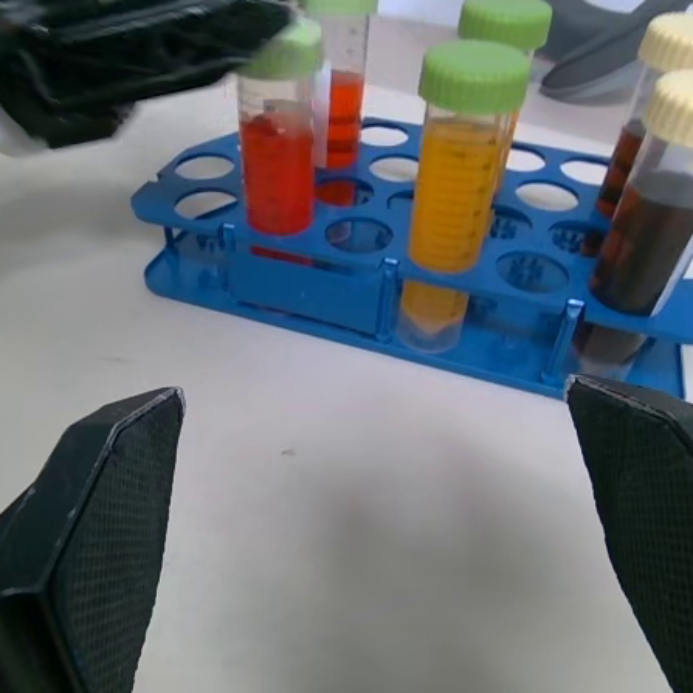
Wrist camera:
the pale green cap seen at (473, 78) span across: 3 centimetres
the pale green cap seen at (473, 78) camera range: 19 centimetres
